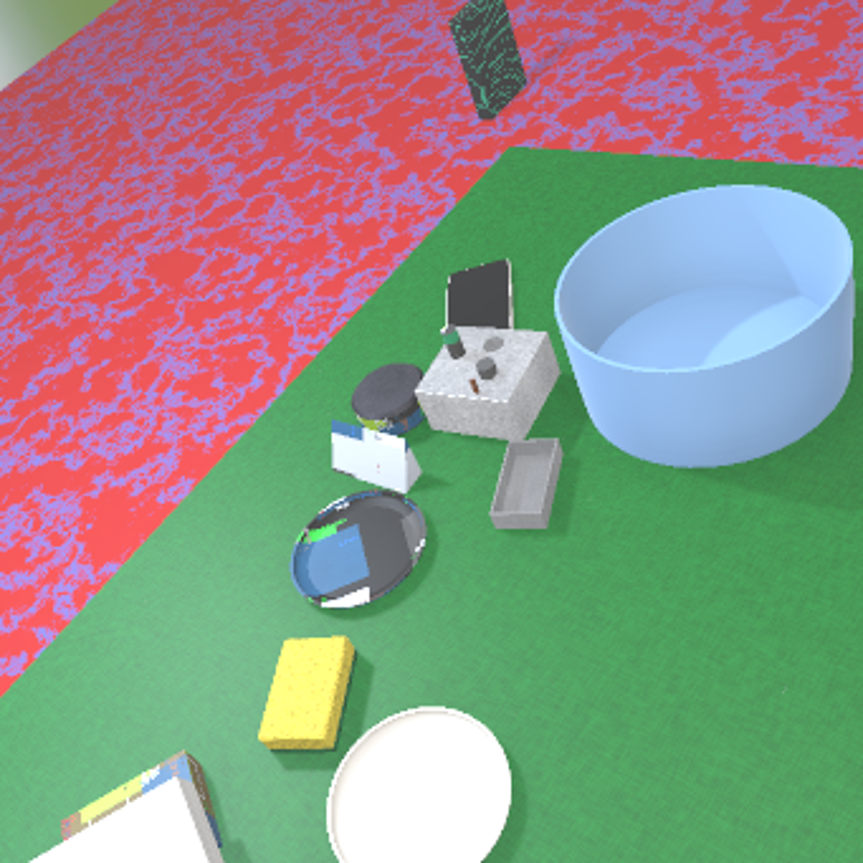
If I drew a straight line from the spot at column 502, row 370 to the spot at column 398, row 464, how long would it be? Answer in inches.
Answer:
5.4
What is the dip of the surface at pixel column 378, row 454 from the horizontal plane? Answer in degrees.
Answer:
59
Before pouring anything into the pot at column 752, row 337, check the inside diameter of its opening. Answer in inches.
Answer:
9.5
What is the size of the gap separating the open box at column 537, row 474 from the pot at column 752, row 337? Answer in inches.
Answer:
1.6
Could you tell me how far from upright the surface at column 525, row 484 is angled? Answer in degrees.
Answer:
89
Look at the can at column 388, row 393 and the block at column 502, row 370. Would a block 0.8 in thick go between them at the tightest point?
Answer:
Nope
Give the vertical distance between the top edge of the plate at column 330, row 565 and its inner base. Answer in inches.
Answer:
0.3
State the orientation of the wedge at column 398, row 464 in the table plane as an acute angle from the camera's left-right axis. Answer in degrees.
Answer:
35
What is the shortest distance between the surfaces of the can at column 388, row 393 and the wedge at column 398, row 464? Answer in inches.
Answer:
0.9
